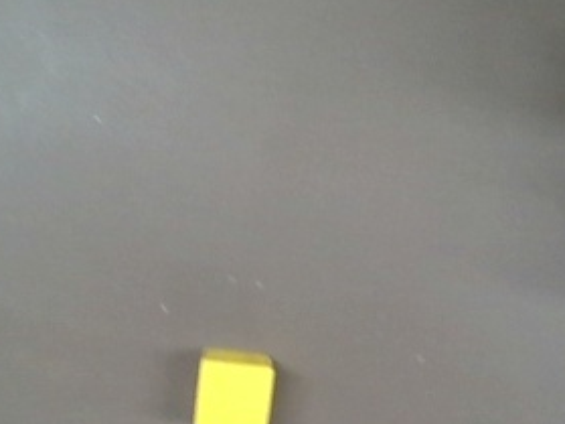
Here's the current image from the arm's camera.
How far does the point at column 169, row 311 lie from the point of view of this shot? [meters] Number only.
0.574
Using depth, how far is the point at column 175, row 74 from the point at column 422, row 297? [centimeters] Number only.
24.1
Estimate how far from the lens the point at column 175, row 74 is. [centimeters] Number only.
57.7
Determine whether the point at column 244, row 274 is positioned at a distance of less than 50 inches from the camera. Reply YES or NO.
YES
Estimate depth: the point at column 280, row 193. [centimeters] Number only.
57.7
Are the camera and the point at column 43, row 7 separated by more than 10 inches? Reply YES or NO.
YES
